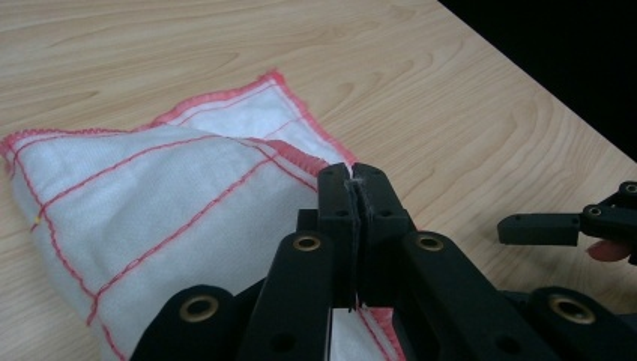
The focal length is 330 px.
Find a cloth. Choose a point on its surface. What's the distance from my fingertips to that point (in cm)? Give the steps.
Where the fingertips would meet: pixel (348, 199), depth ≈ 11.2 cm
Cloth: pixel (158, 200), depth ≈ 15.3 cm
Forward = object depth - fingertip depth = 15.3 - 11.2 = 4.1 cm
Right of the fingertips ≈ -8.6 cm
Down from the fingertips ≈ 0.3 cm
Distance = √(forward² + right² + down²) = √(4.1² + (-8.6)² + 0.3²) = 9.5 cm
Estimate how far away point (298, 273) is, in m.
0.062
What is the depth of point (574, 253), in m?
0.230
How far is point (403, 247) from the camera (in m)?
0.071
